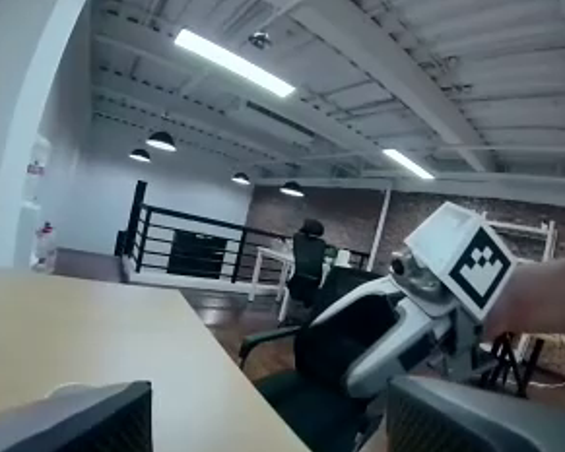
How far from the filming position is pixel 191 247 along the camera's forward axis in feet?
12.04

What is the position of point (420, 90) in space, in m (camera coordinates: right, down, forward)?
(1.164, -1.132, 2.238)

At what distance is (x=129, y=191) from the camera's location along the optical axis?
3.88m

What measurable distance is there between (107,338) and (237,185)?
4.05m

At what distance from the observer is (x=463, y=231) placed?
21.9cm

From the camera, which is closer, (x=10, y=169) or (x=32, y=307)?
(x=32, y=307)

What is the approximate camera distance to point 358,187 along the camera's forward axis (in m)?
4.48

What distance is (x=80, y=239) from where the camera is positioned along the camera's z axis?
12.000 feet

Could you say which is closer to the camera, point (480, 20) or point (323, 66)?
point (480, 20)

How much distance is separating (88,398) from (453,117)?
3.23m

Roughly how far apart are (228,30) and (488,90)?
2.39 meters

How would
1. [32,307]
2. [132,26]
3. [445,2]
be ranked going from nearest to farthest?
[32,307], [445,2], [132,26]

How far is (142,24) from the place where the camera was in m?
2.34

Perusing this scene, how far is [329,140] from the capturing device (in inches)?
168.35

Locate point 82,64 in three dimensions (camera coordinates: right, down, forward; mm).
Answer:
(-2044, -1697, 2423)

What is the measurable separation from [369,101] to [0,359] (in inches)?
135.39

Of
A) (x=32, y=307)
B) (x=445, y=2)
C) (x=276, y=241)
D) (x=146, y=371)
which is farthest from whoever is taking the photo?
(x=276, y=241)

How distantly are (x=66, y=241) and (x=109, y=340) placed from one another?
13.353ft

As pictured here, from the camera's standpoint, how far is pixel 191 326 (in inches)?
29.34

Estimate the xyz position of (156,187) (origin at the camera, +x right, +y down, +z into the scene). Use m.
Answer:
(-1.835, -0.574, 4.018)

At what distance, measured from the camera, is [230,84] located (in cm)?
317.9

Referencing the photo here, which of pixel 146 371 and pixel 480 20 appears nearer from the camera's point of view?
pixel 146 371

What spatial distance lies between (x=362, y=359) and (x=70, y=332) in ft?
1.99
